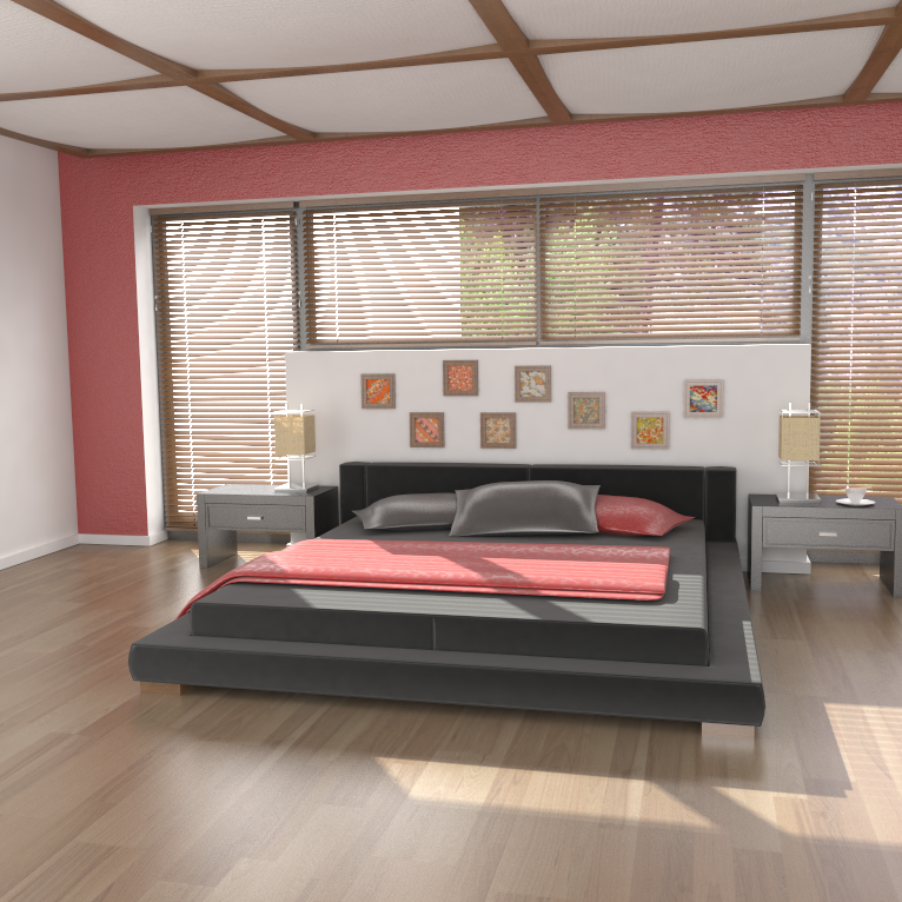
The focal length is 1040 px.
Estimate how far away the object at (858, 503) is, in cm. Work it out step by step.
Opposite edges: (836, 501), (874, 502)
True span ≈ 19.0 cm
Apparent span = √((874 - 836)² + (502 - 501)²) = 38 px
Distance = focal length × true span / apparent span = 1040 × 19.0 / 38 = 520.0 cm
